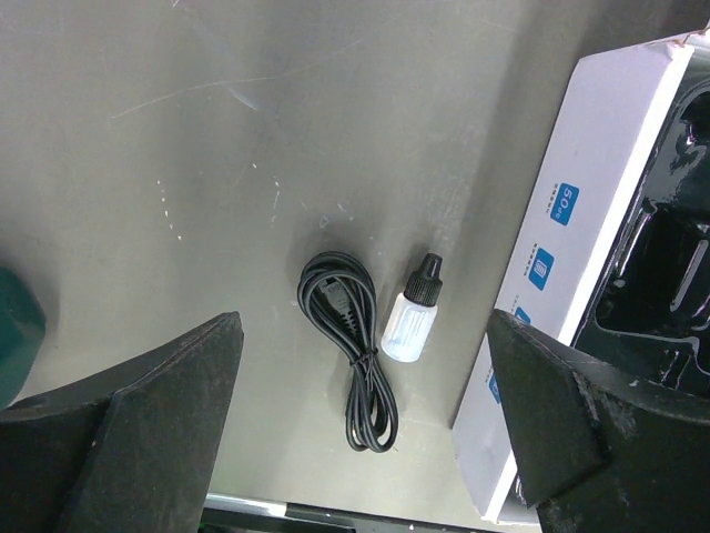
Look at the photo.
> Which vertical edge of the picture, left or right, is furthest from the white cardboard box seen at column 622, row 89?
left
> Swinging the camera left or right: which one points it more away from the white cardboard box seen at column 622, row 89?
left
